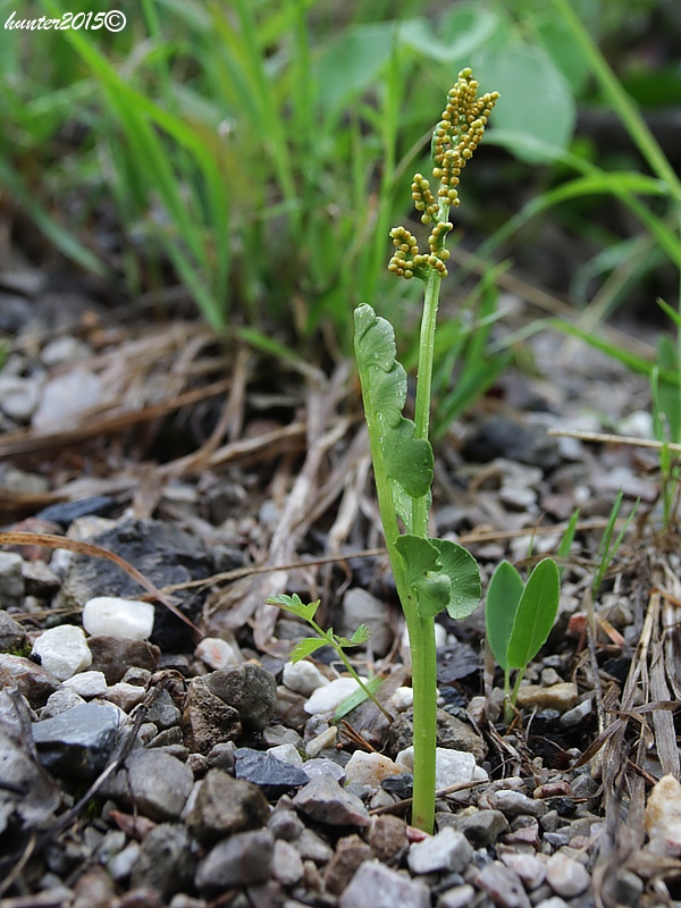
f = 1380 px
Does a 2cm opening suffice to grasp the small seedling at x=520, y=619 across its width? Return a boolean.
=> True
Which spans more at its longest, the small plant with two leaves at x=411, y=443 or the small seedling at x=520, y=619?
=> small plant with two leaves
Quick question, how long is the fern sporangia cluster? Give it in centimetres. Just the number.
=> 2.7
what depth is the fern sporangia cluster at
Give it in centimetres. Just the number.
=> 17.4
